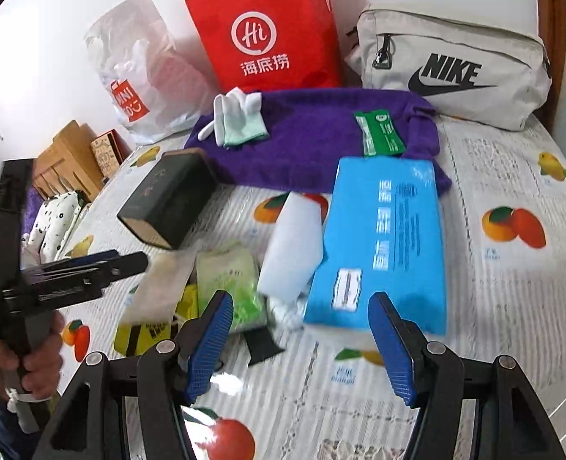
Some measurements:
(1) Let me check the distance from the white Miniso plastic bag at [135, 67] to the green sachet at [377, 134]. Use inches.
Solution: About 17.5 in.
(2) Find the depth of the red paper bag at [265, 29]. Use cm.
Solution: About 33.9 cm.
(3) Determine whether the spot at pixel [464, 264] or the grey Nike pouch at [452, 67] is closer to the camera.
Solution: The spot at pixel [464, 264].
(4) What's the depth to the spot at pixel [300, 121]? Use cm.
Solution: About 39.5 cm.
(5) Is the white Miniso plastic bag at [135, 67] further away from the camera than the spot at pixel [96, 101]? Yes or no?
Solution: No.
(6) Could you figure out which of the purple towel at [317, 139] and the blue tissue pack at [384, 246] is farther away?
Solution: The purple towel.
